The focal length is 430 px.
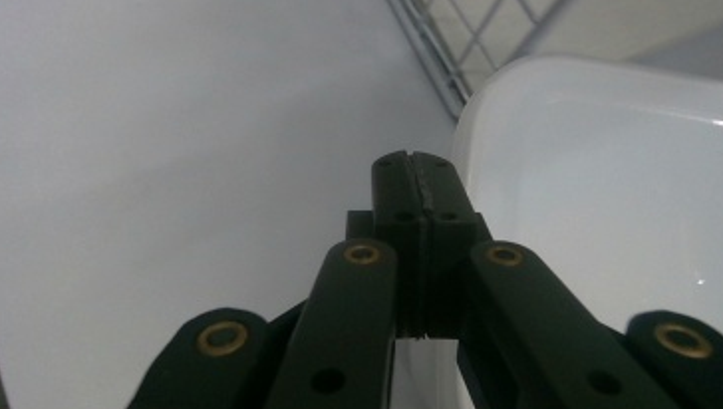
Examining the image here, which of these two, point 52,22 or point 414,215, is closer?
point 414,215

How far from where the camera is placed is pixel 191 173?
15.8 cm

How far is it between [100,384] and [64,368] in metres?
0.012

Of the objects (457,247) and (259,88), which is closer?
(457,247)

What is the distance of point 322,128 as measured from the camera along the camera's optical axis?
166 mm

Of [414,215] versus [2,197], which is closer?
[414,215]

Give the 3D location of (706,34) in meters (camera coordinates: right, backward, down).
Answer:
(0.161, -0.193, -0.080)

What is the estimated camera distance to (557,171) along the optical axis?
0.166 meters

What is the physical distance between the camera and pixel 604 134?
6.65 inches

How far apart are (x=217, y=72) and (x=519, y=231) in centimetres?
12.9

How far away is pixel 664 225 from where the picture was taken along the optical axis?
17.2cm

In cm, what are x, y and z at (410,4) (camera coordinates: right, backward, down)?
(2.0, -17.3, -8.1)

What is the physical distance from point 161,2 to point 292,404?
17.1 cm

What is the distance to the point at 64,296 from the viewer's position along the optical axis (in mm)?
145

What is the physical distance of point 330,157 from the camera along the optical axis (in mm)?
164

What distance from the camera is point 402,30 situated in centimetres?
17.8

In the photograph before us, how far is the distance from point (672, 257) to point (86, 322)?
22.1cm

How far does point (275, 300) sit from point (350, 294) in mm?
87

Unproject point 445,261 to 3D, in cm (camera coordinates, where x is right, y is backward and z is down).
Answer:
(1.7, -8.4, 1.1)

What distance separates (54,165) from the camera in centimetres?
15.4

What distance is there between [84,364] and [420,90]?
0.500 feet
